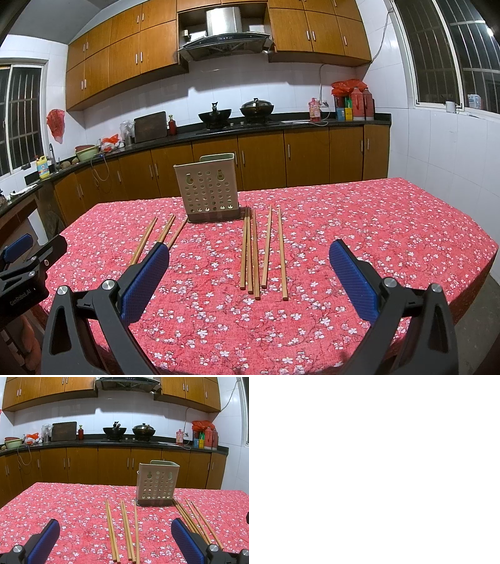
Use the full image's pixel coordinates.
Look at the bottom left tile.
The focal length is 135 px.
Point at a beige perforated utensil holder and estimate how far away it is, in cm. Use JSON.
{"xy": [157, 483], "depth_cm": 41.8}
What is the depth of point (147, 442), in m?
1.62
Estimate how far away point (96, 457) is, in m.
1.53
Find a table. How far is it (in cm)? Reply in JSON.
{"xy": [64, 515], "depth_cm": 37.0}
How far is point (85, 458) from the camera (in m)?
1.53
